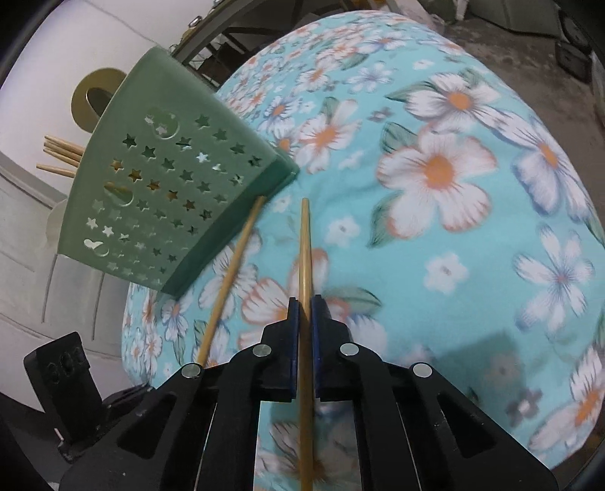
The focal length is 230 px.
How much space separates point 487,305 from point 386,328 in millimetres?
46

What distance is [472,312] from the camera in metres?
0.076

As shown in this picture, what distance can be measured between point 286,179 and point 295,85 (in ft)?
0.501

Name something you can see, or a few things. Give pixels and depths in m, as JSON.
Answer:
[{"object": "chopsticks", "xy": [306, 261], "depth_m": 0.131}]

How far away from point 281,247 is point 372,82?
15.8cm

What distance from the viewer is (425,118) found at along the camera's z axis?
116mm

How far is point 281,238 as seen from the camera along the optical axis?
0.498ft

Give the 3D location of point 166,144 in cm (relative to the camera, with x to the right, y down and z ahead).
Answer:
(-9.0, -6.6, 11.6)

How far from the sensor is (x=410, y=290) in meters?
0.095

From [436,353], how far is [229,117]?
170 millimetres

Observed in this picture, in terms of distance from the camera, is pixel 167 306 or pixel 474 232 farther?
pixel 167 306

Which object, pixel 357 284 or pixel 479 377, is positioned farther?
pixel 357 284

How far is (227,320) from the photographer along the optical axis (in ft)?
0.508

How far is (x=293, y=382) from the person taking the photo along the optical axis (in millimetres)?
67

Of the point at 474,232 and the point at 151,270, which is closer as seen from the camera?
the point at 474,232

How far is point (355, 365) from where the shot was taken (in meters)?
0.070

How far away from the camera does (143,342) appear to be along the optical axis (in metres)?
0.230

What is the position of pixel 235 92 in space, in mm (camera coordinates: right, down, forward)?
(-148, -314, 374)
